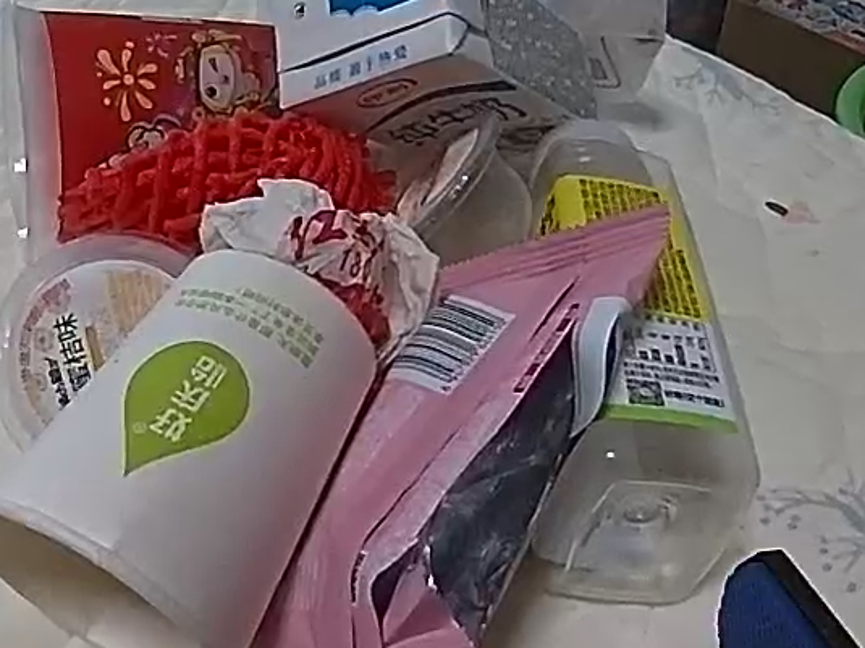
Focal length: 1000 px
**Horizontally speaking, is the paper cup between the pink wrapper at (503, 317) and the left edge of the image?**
Yes.

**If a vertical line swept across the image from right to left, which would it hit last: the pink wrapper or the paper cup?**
The paper cup.

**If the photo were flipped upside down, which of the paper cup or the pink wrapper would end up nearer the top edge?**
The paper cup.

